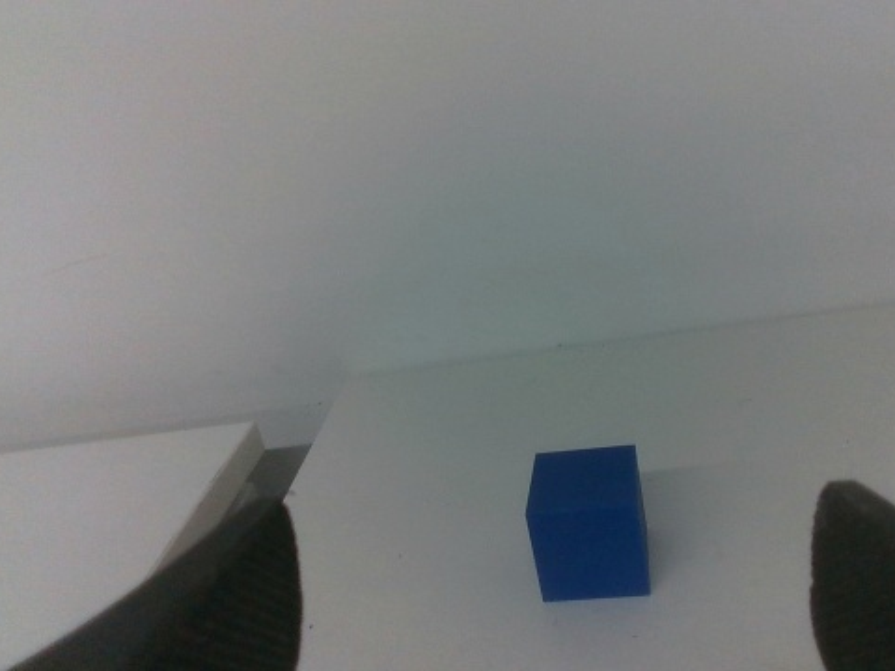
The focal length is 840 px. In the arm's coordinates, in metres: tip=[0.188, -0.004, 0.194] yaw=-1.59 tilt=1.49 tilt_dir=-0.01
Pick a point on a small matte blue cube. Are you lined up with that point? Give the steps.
Small matte blue cube: at (590, 522)
Where the gripper would land, going straight down: below the picture
Offset right in the picture ≈ 0.004 m
Offset up in the picture ≈ 0.207 m
Picture right, in the arm's axes = (cos(yaw), sin(yaw)) = (cos(-1.59), sin(-1.59)) = (-0.019, -1.000)
Picture up, in the arm's axes = (-sin(yaw), cos(yaw)) = (1.000, -0.019)
Move = offset right × picture right + offset up × picture up = 0.004 × (-0.019, -1.000) + 0.207 × (1.000, -0.019) = (0.207, -0.008) m
Target = tip + move = (0.188, -0.004) + (0.207, -0.008) = (0.395, -0.012) m
Distance to move = √(0.207² + (-0.008)²) = 0.207 m
Lined up (within 0.02 m)? 0.207 ≥ 0.02, so no
